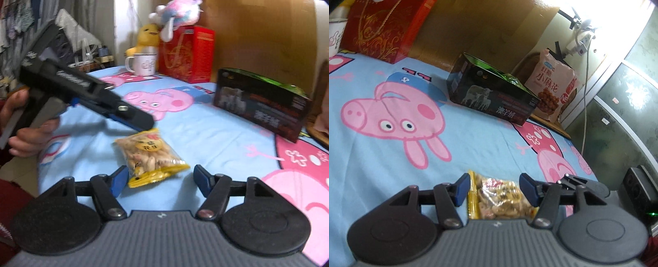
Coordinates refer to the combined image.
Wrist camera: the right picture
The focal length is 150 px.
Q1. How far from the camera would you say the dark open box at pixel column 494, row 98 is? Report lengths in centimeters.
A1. 29.9cm

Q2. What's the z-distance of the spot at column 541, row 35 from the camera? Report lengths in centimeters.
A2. 40.7cm

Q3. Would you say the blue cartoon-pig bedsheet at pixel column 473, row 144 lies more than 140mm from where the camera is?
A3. yes

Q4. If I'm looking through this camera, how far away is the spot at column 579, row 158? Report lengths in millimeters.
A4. 506mm

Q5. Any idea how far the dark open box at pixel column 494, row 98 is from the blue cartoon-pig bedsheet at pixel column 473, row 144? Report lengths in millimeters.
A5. 124mm

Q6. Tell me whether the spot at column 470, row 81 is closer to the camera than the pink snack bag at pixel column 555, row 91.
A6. yes

